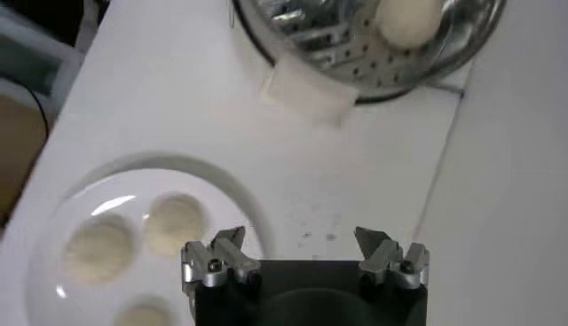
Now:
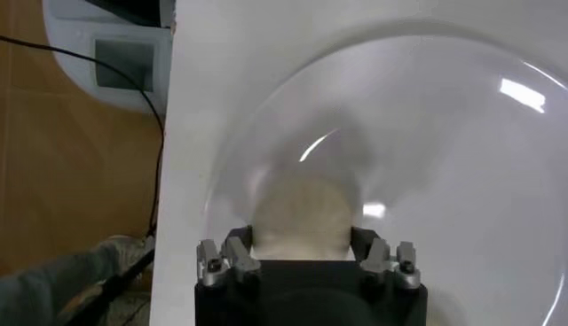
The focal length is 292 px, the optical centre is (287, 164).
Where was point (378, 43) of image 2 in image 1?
[164, 169]
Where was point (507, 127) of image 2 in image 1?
[222, 222]
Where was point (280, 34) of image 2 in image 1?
[122, 143]
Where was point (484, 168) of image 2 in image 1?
[209, 240]
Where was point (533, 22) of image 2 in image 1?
[250, 175]
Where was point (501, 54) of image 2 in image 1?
[221, 190]
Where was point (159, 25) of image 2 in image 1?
[73, 45]
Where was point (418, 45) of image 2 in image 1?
[184, 175]
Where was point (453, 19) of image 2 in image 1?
[214, 162]
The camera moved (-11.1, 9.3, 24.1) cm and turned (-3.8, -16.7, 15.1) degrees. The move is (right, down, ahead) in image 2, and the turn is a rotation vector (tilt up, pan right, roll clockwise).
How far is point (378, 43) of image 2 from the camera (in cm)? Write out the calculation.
Match in image 1: (164, 169)
Lens distortion: small
Corrected for the turn = (164, 169) rotated by (3.8, 16.7, -15.1) degrees = (257, 169)
Shift in y = 169 − 43 = 126 px
Pixels from centre = 169 − 164 = 5 px
Depth = (focal length × move down − pixels from centre × move ahead) ÷ shift = (292 × 9.3 − 5 × 24.1) ÷ 126 = (2715.6 − 120.5) ÷ 126 = 2595.1 ÷ 126 = 20.6 cm
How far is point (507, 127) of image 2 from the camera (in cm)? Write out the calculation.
Match in image 1: (222, 222)
Lens distortion: small
Corrected for the turn = (222, 222) rotated by (3.8, 16.7, -15.1) degrees = (322, 205)
Shift in x = 322 − 507 = -185 px
Pixels from centre = 322 − 287 = 35 px
Depth = (focal length × move right − pixels from centre × move ahead) ÷ shift = (292 × (-11.1) − 35 × 24.1) ÷ (-185) = (-3241.2 − 843.5) ÷ (-185) = -4084.7 ÷ (-185) = 22.1 cm
